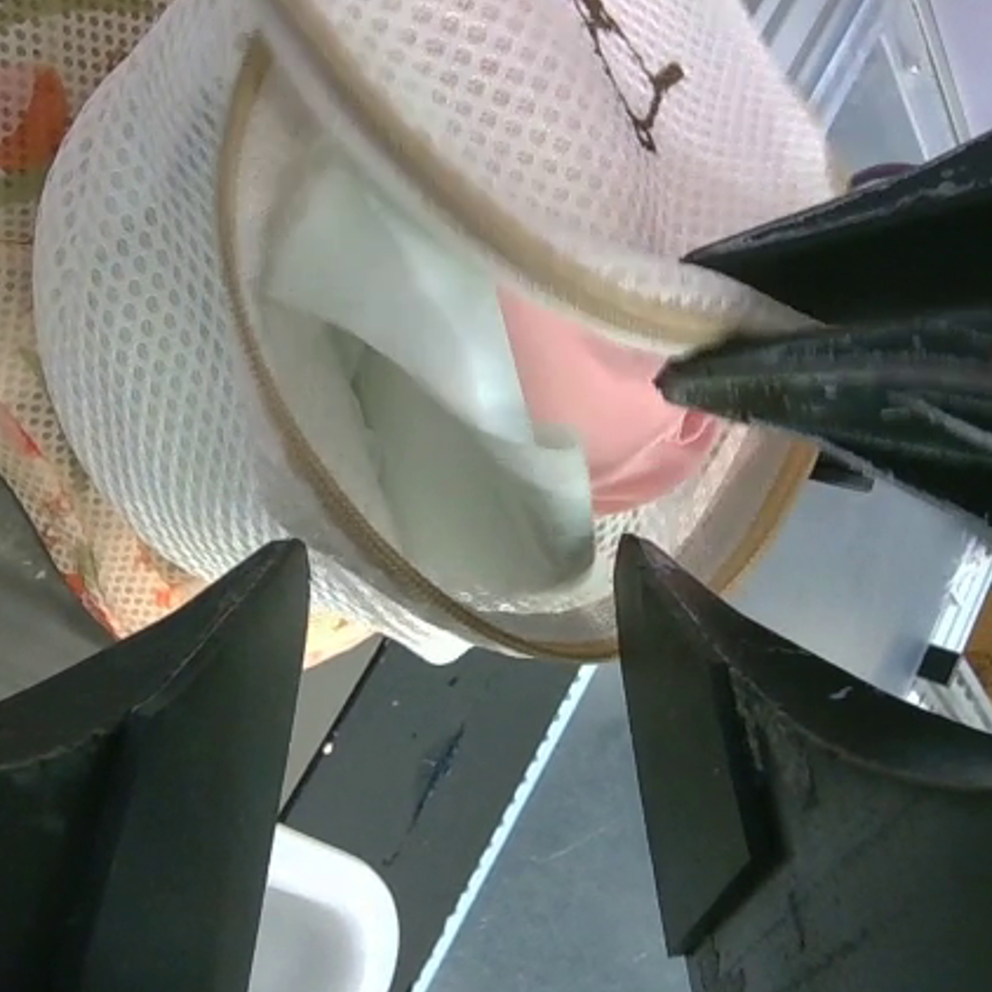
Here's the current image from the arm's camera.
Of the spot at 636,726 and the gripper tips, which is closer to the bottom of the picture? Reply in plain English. The spot at 636,726 is closer to the bottom edge than the gripper tips.
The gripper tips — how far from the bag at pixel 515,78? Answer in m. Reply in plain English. Distance from the claw tips to the bag at pixel 515,78 is estimated at 0.076 meters.
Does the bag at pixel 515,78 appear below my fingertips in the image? No.
